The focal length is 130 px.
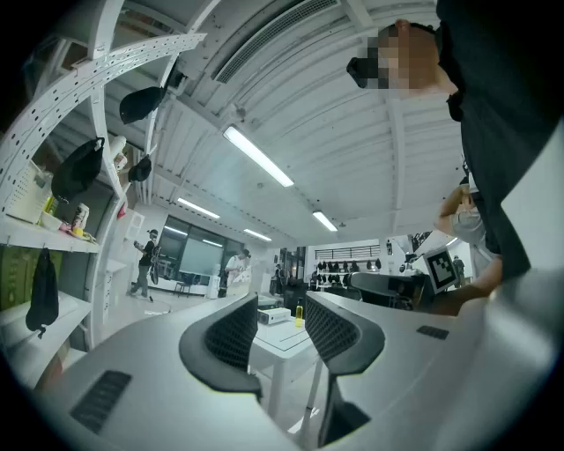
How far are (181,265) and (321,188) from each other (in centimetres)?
505.8

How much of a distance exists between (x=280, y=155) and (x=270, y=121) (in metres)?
0.615

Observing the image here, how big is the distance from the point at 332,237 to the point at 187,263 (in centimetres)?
532.5

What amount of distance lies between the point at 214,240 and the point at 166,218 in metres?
1.961

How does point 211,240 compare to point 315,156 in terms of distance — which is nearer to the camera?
point 315,156

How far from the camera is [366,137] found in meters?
1.496

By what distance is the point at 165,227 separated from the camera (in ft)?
12.263

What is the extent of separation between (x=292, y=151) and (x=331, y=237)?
345.4cm

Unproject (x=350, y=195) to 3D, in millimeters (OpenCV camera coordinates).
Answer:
(1530, -719, 2775)

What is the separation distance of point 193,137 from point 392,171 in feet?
11.475

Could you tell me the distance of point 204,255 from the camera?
4669 mm

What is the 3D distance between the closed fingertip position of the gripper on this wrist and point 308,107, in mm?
1912

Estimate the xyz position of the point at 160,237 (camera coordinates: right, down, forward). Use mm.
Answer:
(-4120, 356, 3591)

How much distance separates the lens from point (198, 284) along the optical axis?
158.59 inches

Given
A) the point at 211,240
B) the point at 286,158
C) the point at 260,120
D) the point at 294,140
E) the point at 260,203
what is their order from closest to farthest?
the point at 260,120
the point at 294,140
the point at 286,158
the point at 260,203
the point at 211,240

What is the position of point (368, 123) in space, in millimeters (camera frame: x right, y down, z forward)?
(1123, -1346, 1295)

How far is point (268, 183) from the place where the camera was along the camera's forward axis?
2.785m

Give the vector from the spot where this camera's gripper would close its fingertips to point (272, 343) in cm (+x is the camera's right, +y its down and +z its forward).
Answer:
(-6.1, 58.2, 48.1)

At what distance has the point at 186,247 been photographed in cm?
420.2

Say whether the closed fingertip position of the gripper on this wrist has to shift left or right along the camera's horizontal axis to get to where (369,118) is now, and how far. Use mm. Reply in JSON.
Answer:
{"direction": "right", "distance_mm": 1094}

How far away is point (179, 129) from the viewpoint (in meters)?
1.525

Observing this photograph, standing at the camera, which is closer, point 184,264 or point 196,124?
point 196,124

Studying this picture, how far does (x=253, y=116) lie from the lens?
1435mm

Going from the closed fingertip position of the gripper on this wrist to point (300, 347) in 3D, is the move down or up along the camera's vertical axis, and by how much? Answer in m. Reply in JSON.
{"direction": "down", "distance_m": 0.586}

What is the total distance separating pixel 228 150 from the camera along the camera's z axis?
1981 mm

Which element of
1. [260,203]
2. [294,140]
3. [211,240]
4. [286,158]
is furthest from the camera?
[211,240]
